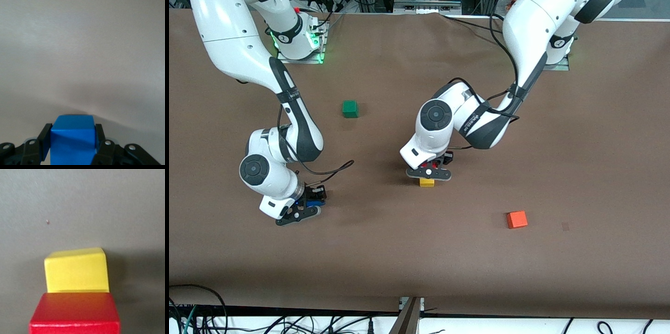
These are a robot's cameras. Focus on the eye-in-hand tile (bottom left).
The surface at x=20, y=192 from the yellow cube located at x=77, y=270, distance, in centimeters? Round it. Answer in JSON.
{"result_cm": 10}

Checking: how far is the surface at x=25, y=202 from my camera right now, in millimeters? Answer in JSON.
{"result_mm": 244}

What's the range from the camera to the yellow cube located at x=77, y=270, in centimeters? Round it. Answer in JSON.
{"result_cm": 20}

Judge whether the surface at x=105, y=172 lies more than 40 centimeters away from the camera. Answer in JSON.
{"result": false}

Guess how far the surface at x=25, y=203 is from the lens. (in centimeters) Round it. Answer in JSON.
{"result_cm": 24}

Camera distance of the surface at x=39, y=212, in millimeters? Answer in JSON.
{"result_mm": 246}

